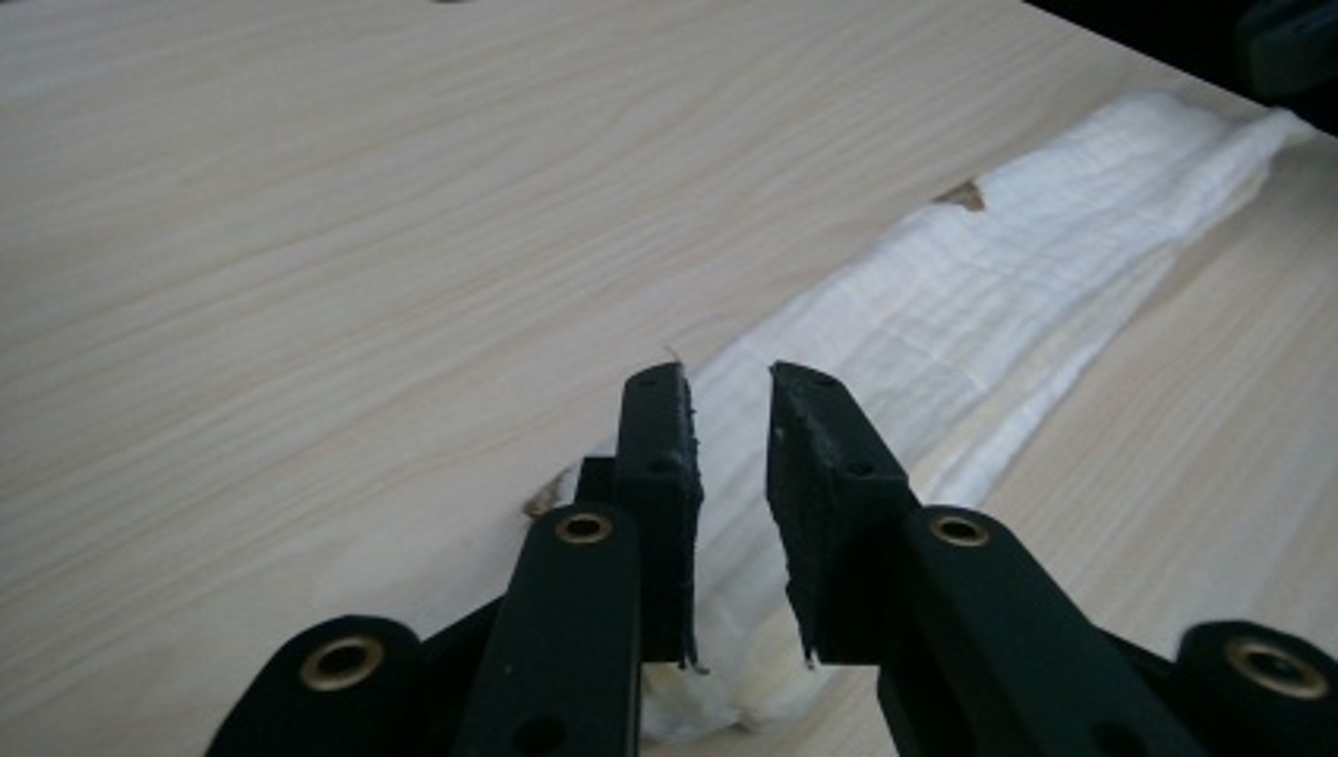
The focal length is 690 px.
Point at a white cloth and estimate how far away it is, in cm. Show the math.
Location: (960, 323)
Edge pixels: (814, 287), (1009, 457)
Size in pixels = √((1009 − 814)² + (457 − 287)²) = 259 px
Actual size ≈ 7.3 cm
Distance = focal length × actual size / size in pixels = 690 × 7.3 / 259 = 19.4 cm
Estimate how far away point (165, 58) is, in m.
0.289
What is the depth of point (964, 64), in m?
0.329
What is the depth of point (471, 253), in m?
0.228
